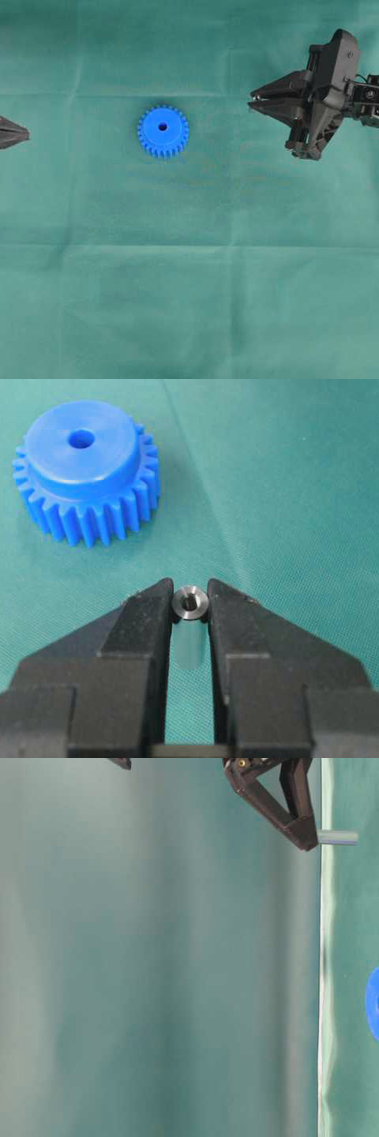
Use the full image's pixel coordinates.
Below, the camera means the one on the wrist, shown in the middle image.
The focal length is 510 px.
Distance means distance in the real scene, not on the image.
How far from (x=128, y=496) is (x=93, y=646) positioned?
179 mm

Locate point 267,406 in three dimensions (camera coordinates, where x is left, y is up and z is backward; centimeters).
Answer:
(-5.3, 11.0, -34.9)

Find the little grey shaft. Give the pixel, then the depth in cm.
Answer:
[190,602], 14.4 cm

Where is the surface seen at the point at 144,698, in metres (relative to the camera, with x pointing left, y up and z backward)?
(0.008, -0.023, -0.089)

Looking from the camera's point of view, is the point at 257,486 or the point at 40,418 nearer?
the point at 40,418

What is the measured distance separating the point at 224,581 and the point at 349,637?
71 mm

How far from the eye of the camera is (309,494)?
1.015ft

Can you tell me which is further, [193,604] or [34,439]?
[34,439]

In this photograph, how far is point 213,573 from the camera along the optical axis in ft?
0.92

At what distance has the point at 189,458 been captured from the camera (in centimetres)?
32.3

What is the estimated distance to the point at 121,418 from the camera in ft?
0.92

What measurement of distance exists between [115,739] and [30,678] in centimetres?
1.8

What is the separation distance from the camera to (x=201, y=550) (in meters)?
0.29

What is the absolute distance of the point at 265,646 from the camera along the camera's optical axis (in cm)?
10.1

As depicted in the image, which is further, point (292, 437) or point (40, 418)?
point (292, 437)

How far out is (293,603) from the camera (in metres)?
0.27

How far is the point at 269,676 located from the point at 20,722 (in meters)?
0.04

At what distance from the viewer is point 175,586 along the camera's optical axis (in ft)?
0.91
